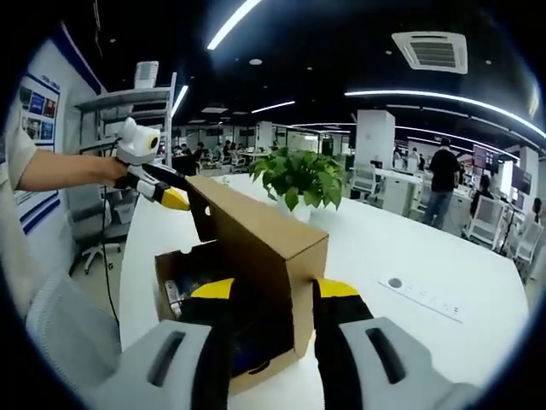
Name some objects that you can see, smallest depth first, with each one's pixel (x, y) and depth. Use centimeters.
green potted plant: [300, 181], 61.7 cm
white office chair: [425, 190], 202.2 cm
metal shelf: [145, 114], 241.1 cm
white office chair: [364, 178], 297.3 cm
white office chair: [413, 161], 396.1 cm
white office chair: [238, 163], 574.1 cm

